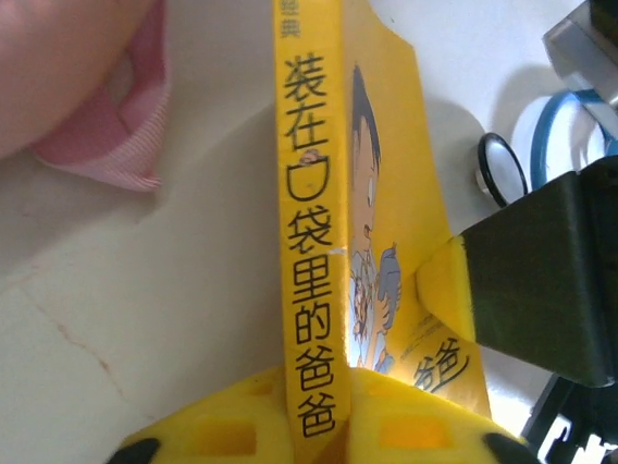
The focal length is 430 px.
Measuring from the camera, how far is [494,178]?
0.22m

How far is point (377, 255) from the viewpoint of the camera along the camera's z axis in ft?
0.47

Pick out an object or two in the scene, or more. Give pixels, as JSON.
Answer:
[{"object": "small dark ring", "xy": [502, 168]}]

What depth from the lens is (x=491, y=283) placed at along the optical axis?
130 mm

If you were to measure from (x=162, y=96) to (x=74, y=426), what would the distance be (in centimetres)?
10.4

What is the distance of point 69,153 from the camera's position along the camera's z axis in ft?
0.41

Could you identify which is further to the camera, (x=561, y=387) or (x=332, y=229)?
(x=561, y=387)

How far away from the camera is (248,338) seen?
15.7 cm

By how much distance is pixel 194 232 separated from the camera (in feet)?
0.48

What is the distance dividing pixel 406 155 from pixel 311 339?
119mm

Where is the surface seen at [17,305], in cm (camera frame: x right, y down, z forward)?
(-8.1, 2.0, 11.9)

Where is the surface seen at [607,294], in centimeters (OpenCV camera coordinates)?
(8.3, 1.7, 11.7)

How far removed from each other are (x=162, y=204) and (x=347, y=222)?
0.299 ft

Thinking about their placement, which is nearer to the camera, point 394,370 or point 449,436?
point 449,436

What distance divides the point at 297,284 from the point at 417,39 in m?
0.18

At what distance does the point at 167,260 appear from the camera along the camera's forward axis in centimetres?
14.1

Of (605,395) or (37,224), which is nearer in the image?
(37,224)

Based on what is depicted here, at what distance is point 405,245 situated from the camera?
16.4cm
